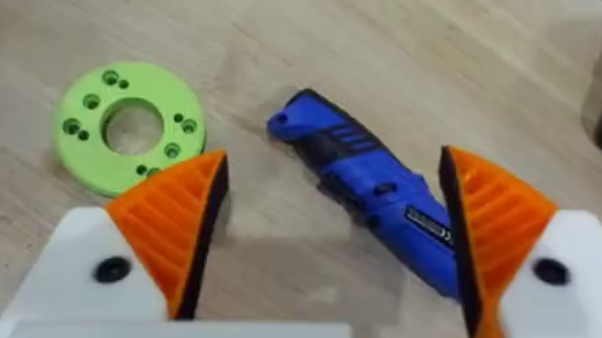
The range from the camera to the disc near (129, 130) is 330 millimetres.
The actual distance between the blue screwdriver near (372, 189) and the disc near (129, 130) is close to 167 millimetres.
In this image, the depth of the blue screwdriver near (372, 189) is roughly 335 millimetres.
